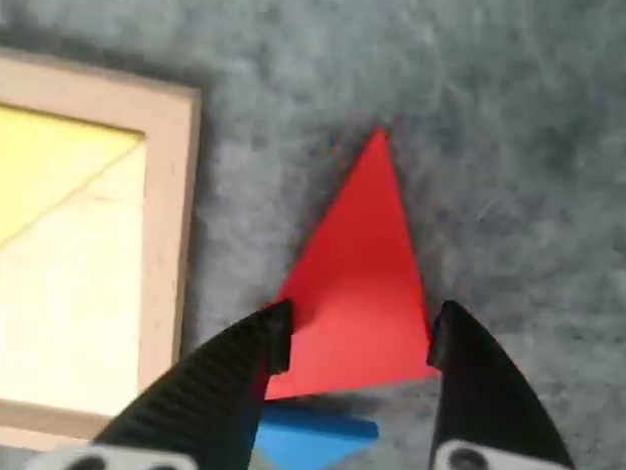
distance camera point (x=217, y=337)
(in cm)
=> 10.7 cm
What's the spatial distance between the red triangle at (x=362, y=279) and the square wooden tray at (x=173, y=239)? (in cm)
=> 4.6 cm
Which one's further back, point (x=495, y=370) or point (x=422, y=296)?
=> point (x=422, y=296)
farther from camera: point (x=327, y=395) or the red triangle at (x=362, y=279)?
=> point (x=327, y=395)
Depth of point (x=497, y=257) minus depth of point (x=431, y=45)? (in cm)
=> 2.3 cm
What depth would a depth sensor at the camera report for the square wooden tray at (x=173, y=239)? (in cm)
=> 10.7 cm
